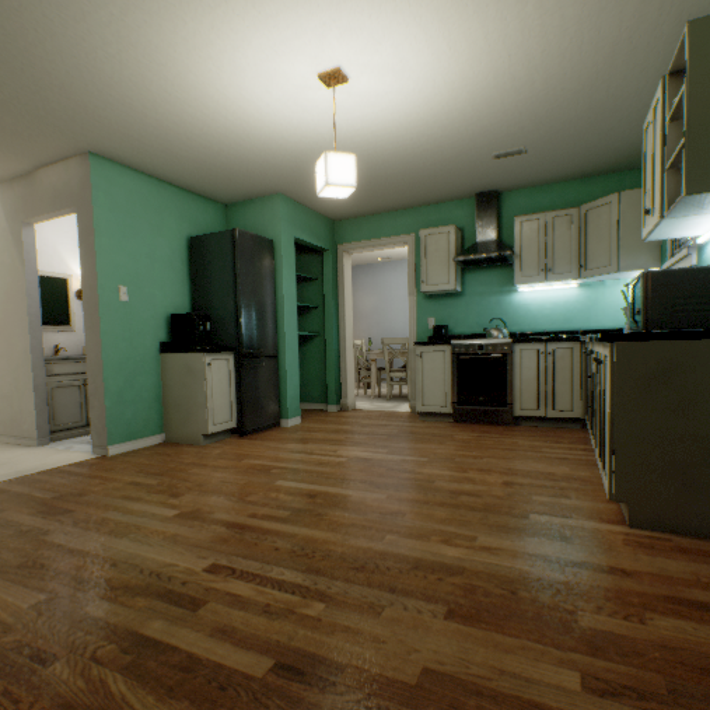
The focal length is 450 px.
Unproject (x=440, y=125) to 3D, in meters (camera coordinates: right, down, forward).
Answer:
(0.63, -1.71, 3.51)

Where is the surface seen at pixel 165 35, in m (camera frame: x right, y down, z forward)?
(-0.99, -1.65, 2.35)

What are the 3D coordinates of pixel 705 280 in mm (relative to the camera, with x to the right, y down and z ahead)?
(1538, -319, 2097)

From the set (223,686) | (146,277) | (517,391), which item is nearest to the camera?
(223,686)

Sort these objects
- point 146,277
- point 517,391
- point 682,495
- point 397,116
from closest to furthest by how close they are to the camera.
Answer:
point 682,495, point 397,116, point 146,277, point 517,391

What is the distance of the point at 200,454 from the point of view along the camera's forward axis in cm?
364

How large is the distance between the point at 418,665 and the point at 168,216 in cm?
431

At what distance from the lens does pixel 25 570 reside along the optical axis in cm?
170

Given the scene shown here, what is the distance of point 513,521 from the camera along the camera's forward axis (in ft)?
7.14

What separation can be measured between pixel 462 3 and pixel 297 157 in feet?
6.35

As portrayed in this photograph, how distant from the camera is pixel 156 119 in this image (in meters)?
3.17

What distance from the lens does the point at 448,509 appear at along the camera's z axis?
2347 millimetres

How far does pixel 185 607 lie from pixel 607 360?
220 cm

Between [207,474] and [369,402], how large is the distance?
392 cm

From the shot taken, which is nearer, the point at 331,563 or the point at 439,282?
the point at 331,563

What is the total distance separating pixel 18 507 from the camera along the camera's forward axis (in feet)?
7.95

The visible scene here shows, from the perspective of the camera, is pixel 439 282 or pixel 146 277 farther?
pixel 439 282

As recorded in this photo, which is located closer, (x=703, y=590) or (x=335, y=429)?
(x=703, y=590)

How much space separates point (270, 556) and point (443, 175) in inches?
155

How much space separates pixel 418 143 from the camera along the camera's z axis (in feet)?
12.5

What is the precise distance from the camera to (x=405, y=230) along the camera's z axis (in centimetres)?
560

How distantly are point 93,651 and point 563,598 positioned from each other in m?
1.49

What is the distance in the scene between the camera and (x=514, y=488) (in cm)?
268
